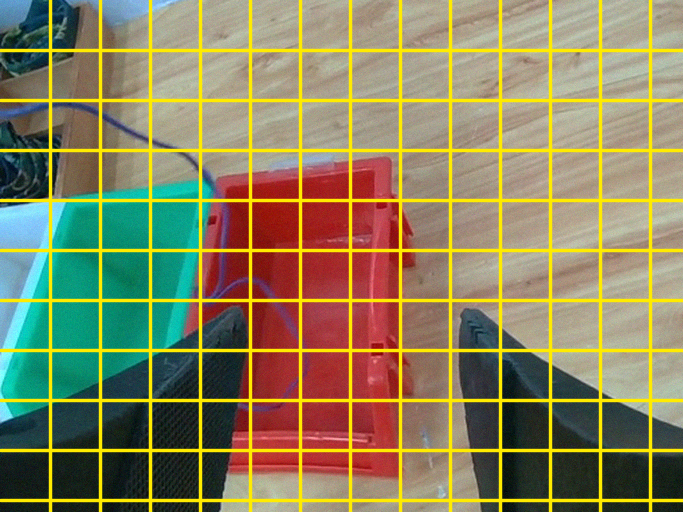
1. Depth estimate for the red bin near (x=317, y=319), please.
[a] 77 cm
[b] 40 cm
[b] 40 cm
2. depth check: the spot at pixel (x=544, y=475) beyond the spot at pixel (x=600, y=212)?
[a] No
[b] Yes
[a] No
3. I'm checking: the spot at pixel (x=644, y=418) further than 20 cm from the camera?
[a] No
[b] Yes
[a] No
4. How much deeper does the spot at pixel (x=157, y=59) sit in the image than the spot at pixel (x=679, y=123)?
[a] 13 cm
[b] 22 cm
[b] 22 cm
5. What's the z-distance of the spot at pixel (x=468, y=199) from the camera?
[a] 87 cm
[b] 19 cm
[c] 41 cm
[c] 41 cm
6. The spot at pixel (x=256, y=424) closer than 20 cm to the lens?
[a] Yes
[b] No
[b] No
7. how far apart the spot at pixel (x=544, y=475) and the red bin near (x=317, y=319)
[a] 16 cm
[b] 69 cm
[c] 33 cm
[c] 33 cm
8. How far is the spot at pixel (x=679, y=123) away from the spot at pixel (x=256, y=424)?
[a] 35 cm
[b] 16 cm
[a] 35 cm
